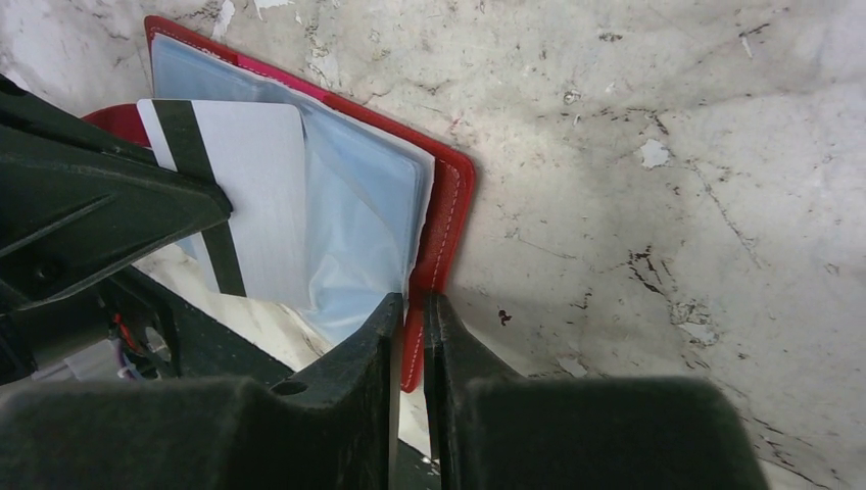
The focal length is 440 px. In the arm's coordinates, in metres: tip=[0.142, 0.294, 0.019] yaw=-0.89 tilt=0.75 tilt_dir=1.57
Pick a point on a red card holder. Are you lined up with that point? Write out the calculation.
Red card holder: at (118, 119)
Where the gripper would land if lowered straight down: (430, 291)
Offset right in the picture ≈ -0.158 m
Offset up in the picture ≈ 0.048 m
Picture right, in the arm's axes = (cos(yaw), sin(yaw)) = (cos(-0.89), sin(-0.89)) = (0.629, -0.777)
Picture up, in the arm's axes = (-sin(yaw), cos(yaw)) = (0.777, 0.629)
Move = offset right × picture right + offset up × picture up = -0.158 × (0.629, -0.777) + 0.048 × (0.777, 0.629) = (-0.062, 0.153) m
New position = tip + move = (0.142, 0.294) + (-0.062, 0.153) = (0.080, 0.447) m
Length of the move = √((-0.062)² + 0.153²) = 0.165 m
Lined up (within 0.02 m)? 0.165 ≥ 0.02, so no
